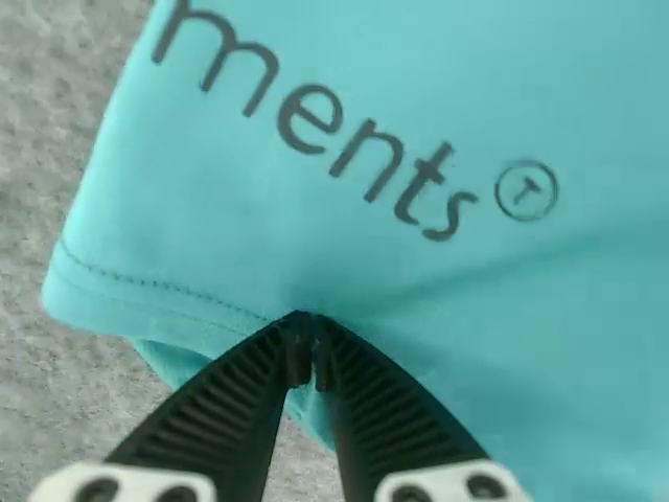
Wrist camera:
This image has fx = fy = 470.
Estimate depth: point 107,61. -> 11.8 centimeters
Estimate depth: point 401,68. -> 9.5 centimeters
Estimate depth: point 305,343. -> 11.5 centimeters
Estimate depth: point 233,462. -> 8.3 centimeters
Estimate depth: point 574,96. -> 9.8 centimeters
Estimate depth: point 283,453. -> 18.5 centimeters
